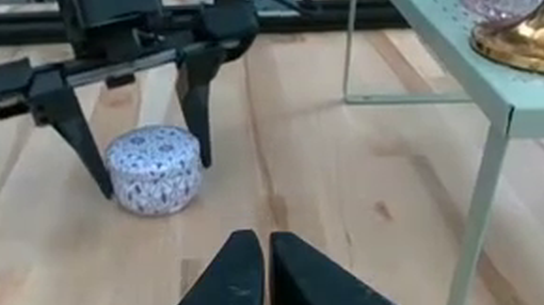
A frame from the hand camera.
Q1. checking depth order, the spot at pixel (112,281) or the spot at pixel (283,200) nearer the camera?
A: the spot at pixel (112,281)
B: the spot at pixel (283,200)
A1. A

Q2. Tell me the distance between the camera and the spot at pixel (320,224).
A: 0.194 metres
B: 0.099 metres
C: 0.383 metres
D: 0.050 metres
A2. C

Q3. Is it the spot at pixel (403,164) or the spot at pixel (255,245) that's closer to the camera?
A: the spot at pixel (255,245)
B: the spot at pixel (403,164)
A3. A

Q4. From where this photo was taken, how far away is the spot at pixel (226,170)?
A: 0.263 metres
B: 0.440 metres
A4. B

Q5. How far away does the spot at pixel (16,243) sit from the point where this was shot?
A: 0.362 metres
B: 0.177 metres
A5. A

